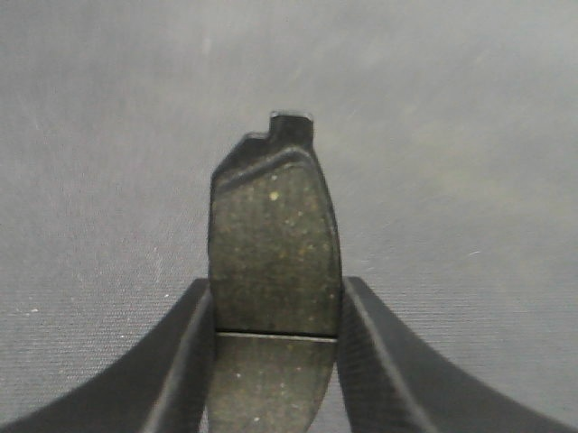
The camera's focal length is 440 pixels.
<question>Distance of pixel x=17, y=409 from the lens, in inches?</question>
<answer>About 10.4 inches</answer>
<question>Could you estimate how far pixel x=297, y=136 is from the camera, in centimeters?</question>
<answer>About 11.1 centimeters</answer>
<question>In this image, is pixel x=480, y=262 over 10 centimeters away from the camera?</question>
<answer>Yes</answer>
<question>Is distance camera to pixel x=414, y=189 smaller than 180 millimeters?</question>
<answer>No</answer>
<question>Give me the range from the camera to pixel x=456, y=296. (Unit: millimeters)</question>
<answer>About 324 millimeters</answer>
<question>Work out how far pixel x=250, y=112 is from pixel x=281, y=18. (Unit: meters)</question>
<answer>About 0.127 meters</answer>
